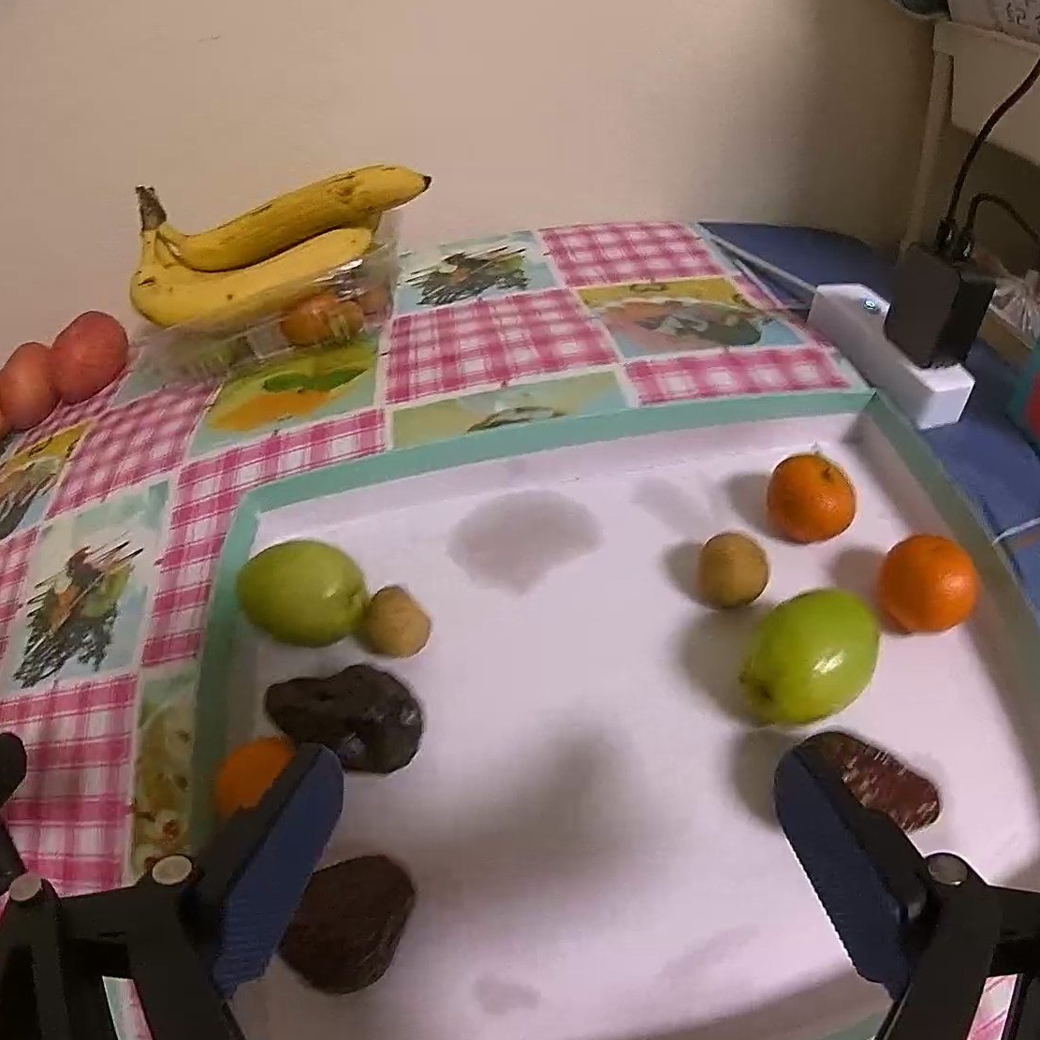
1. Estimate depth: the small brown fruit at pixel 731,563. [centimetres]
19.0 centimetres
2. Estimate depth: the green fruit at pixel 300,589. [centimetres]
17.8 centimetres
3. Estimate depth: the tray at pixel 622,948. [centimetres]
14.1 centimetres
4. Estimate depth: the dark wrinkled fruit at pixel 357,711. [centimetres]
15.1 centimetres
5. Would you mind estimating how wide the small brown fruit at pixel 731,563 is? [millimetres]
25 millimetres
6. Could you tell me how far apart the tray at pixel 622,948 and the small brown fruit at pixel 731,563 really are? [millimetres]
129 millimetres
